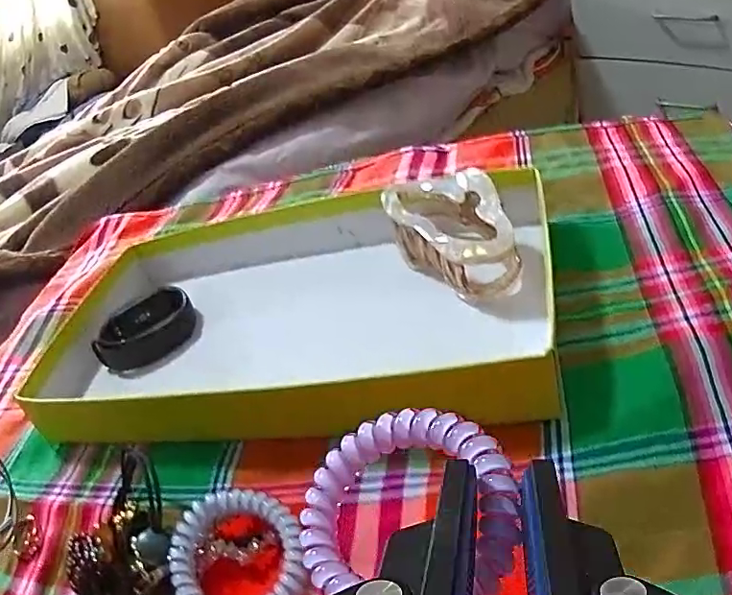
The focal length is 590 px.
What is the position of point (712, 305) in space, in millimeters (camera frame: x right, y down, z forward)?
(148, 2, 223)

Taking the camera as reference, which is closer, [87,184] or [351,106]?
[87,184]

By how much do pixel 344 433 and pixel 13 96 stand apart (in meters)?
2.676

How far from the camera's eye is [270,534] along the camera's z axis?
202 millimetres

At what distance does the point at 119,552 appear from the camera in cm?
20.4

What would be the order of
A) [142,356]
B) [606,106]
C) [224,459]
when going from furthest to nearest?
[606,106] > [142,356] > [224,459]

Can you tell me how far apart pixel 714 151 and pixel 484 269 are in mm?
200

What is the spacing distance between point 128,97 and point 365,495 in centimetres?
126.5

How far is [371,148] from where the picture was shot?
70.9 centimetres

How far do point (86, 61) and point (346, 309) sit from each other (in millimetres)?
2645

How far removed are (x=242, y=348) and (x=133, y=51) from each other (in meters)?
2.253

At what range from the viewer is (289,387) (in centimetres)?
21.9

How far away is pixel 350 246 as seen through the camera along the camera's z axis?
0.353 m

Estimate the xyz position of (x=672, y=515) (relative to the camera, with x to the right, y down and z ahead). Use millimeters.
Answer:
(95, 70, 160)

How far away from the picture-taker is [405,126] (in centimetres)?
73.1

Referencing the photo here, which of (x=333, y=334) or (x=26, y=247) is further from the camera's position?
(x=26, y=247)

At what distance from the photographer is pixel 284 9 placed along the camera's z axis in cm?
139.8

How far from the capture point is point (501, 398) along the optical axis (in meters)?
0.204

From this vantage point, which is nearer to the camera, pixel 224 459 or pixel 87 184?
pixel 224 459

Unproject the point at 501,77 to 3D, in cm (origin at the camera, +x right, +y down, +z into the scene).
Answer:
(19.6, -34.2, 85.1)

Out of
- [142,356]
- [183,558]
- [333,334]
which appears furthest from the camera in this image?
[142,356]

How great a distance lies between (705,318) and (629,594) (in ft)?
0.608

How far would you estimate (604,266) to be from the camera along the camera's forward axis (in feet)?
0.901
